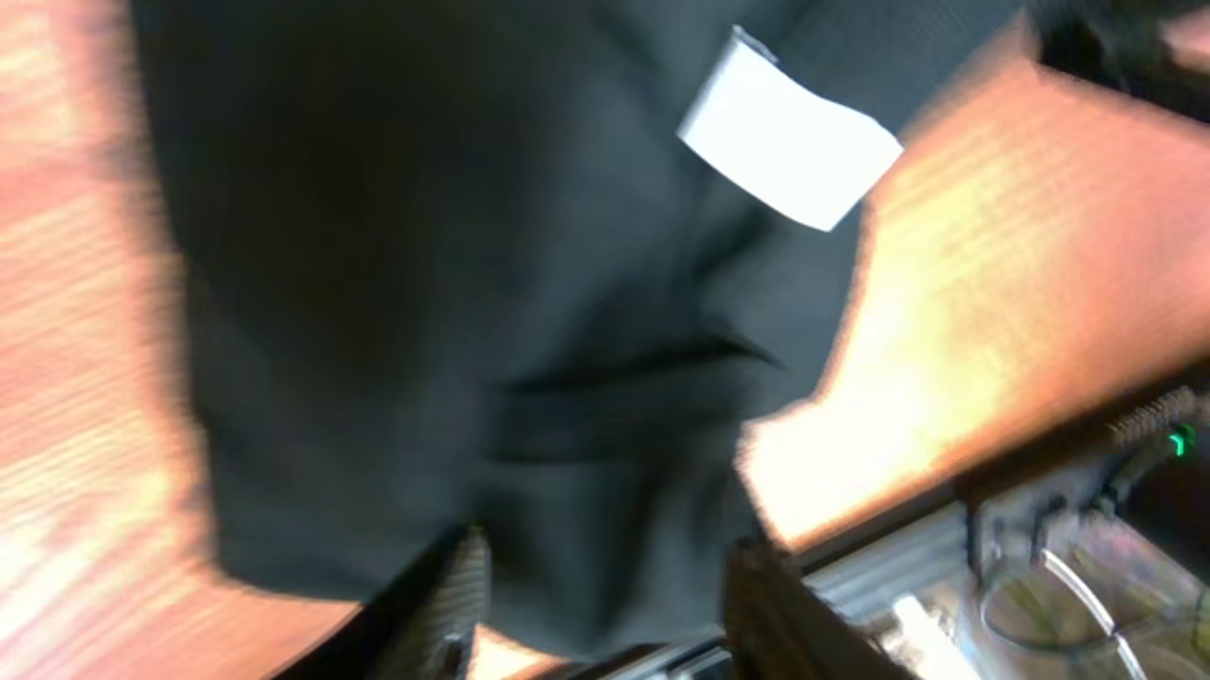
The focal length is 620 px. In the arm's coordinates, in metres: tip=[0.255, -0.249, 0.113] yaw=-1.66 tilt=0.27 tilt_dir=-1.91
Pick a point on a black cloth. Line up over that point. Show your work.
Black cloth: pixel (371, 163)
Where the gripper would land: (510, 263)
Gap right in the picture ≈ -0.035 m
Gap up in the picture ≈ 0.036 m
Picture right, in the arm's axes = (cos(yaw), sin(yaw)) = (cos(-1.66), sin(-1.66)) = (-0.089, -0.996)
Picture up, in the arm's axes = (-sin(yaw), cos(yaw)) = (0.996, -0.089)
Move = gap right × picture right + gap up × picture up = -0.035 × (-0.089, -0.996) + 0.036 × (0.996, -0.089) = (0.039, 0.032) m
New position = tip + move = (0.255, -0.249) + (0.039, 0.032) = (0.294, -0.217) m
Length of the move = √(0.039² + 0.032²) = 0.050 m
Already lined up (within 0.02 m)? 0.050 ≥ 0.02, so no
